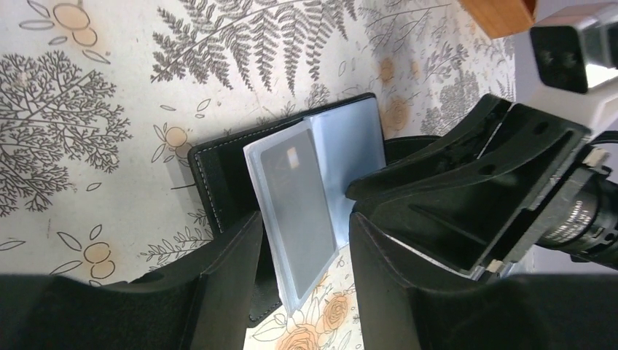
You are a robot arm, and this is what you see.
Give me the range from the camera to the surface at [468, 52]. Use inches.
14in.
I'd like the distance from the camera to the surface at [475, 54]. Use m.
Close to 0.38m.
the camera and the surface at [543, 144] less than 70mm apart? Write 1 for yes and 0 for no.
0
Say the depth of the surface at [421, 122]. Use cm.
30cm.
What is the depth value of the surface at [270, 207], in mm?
Looks like 162mm.
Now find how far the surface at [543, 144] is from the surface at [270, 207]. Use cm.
That's roughly 14cm.
